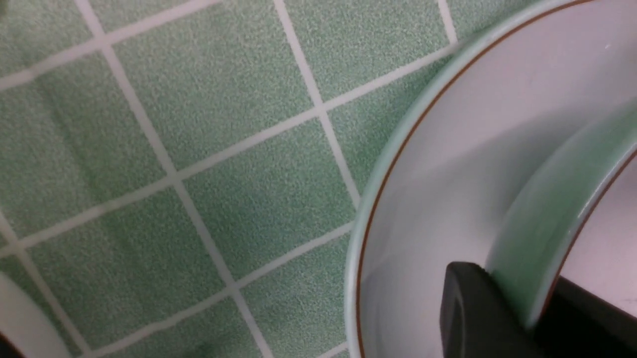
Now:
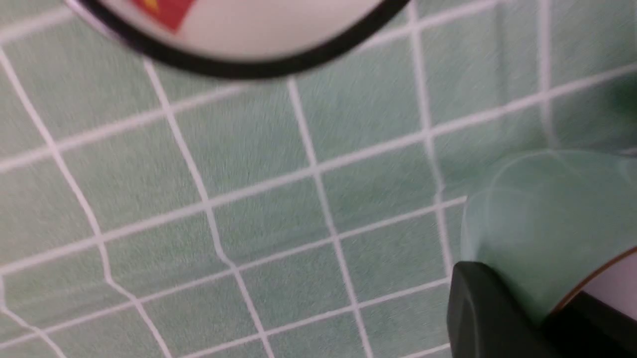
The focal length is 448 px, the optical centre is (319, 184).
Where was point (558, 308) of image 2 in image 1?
on the gripper
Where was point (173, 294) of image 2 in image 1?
out of view
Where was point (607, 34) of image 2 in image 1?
out of view
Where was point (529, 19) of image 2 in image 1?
out of view
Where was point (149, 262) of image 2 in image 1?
out of view
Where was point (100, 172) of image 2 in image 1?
out of view
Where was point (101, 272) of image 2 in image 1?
out of view
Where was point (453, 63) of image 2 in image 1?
out of view
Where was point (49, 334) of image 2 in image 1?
out of view
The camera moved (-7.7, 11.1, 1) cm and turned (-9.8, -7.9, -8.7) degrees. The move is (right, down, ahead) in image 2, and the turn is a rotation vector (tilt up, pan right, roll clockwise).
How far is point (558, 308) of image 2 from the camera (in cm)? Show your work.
Same point in image 1: it moves with the camera, so can't triangulate
Estimated depth: about 9.4 cm
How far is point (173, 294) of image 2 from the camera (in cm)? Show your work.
Same point in image 1: out of view, so can't triangulate
Estimated depth: about 20.1 cm
